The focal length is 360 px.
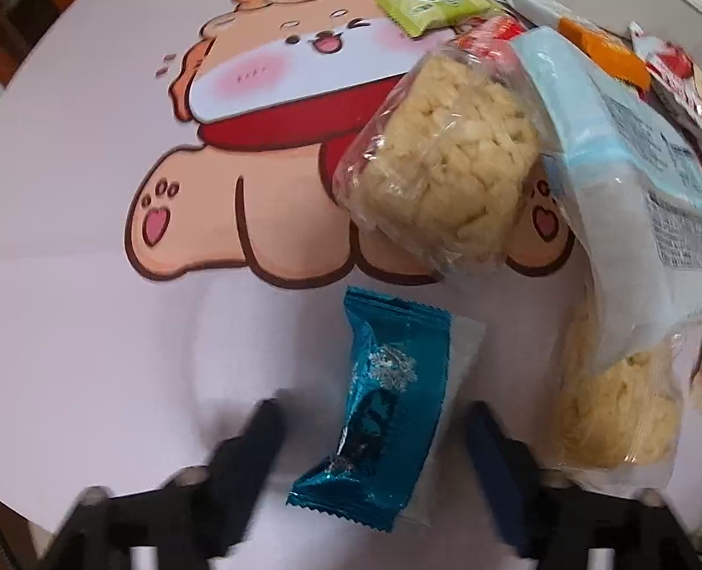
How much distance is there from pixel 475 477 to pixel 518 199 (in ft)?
0.360

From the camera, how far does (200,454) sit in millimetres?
125

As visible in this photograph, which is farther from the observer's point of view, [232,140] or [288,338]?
[232,140]

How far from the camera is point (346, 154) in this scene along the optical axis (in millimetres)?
150

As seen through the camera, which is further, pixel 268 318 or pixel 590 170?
pixel 268 318

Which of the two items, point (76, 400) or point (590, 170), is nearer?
point (590, 170)

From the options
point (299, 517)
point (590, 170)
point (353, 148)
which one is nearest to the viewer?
point (590, 170)

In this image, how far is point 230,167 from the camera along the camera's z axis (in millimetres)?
157

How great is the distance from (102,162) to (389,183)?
0.169 metres

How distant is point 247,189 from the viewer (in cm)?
15.4

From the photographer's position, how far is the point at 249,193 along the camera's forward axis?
153mm

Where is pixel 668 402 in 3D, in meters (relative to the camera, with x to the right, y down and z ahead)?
(0.127, 0.044, 0.095)

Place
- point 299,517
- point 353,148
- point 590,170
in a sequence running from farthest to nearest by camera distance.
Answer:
1. point 353,148
2. point 299,517
3. point 590,170

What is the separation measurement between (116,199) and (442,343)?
174 mm

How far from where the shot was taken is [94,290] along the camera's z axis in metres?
0.145

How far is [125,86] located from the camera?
182 millimetres

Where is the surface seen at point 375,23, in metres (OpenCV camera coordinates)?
(0.013, -0.170, 0.186)

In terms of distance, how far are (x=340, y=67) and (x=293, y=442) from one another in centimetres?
18.8

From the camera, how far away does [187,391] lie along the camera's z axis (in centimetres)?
13.2

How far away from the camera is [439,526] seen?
11.6cm

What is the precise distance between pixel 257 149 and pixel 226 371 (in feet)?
0.335

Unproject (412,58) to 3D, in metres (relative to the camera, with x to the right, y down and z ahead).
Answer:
(0.034, -0.132, 0.175)

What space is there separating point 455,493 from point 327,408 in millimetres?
62
